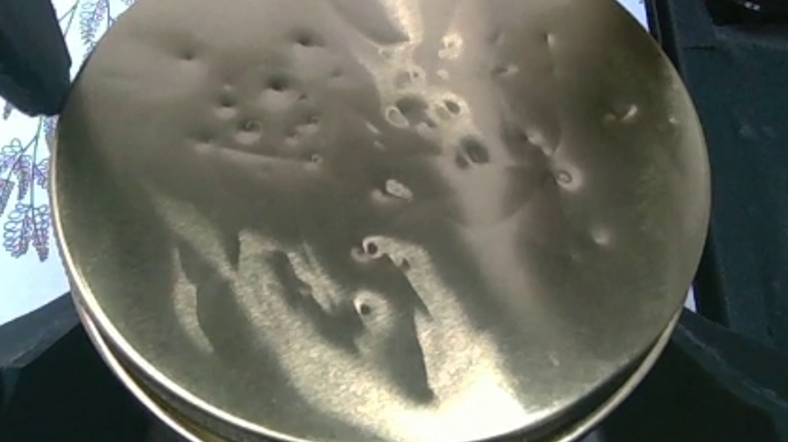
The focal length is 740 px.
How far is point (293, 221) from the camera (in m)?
0.088
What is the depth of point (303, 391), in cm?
7.8
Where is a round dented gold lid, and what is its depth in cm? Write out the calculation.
Location: (382, 191)
Endpoints: (54, 177), (707, 216)
Size in the image = √((707 − 54)² + (216 − 177)²) = 654 px
Actual size ≈ 7.9 cm
Distance from the camera = focal length × actual size / size in the image = 740 × 7.9 / 654 = 8.9 cm
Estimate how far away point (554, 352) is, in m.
0.080
